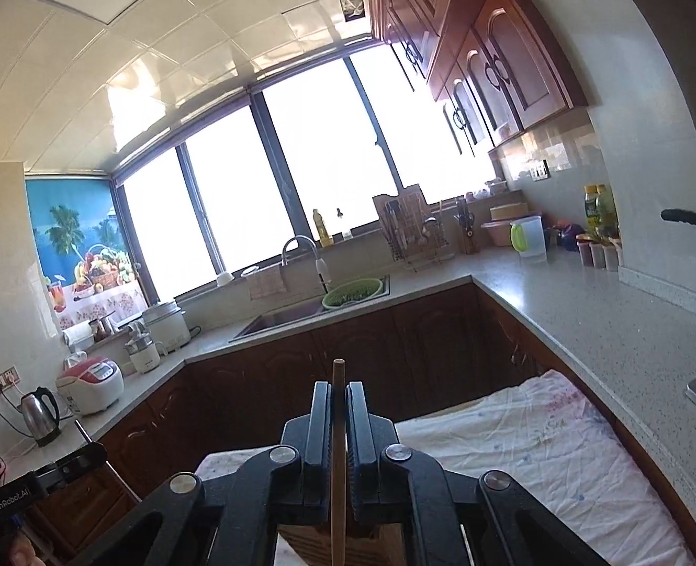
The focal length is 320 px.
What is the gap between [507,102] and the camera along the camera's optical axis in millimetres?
835

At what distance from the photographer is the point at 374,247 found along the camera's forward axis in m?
1.785

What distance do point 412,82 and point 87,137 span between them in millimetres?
1996

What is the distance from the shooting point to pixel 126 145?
6.031ft

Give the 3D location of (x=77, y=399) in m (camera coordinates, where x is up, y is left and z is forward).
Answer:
(-0.460, 1.126, 0.923)

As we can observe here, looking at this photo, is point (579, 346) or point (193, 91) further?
point (193, 91)

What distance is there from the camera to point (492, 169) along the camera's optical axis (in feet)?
5.789

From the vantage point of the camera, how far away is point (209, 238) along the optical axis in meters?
2.093

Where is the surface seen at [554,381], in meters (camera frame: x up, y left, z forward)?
(-0.173, -0.385, 0.486)

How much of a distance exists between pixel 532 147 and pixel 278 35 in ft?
4.795

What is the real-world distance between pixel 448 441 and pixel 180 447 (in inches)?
50.96

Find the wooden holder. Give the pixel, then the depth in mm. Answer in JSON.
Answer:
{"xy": [354, 551], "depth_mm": 234}

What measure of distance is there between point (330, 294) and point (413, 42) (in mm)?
1322

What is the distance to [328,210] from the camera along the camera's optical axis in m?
1.933

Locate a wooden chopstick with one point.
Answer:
(338, 498)

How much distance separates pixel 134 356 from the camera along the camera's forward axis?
4.620ft

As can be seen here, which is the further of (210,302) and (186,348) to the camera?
(210,302)

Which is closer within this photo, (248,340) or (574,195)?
(574,195)

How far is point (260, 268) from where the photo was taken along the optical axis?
193.9 centimetres
